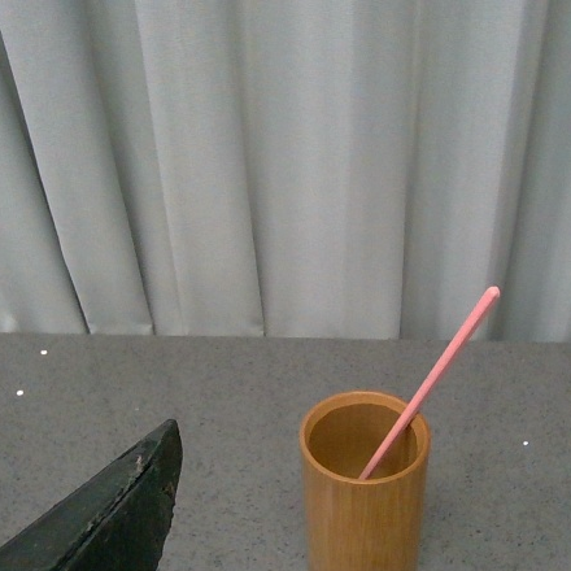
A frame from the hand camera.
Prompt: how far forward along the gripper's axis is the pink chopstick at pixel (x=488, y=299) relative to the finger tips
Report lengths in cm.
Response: 18.9 centimetres

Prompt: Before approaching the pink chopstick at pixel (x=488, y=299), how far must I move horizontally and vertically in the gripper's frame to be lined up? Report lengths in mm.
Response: 77 millimetres right, 71 millimetres down

